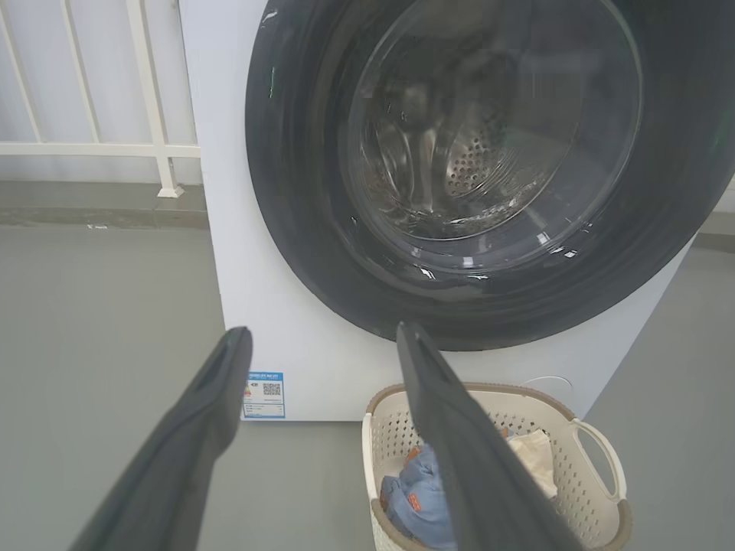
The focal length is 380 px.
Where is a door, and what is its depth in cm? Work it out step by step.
Pixel: (305, 230)
Edges: (250, 175), (732, 175)
Size in the image = 732 − 250 = 482 px
Physical size ≈ 49.2 cm
Distance = focal length × physical size ÷ size in the image = 380 × 49.2 ÷ 482 = 38.8 cm
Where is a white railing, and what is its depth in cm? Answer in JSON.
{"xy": [21, 150], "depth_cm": 117.6}
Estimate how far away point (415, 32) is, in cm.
34.5
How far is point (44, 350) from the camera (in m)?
0.781
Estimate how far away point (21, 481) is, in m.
0.549
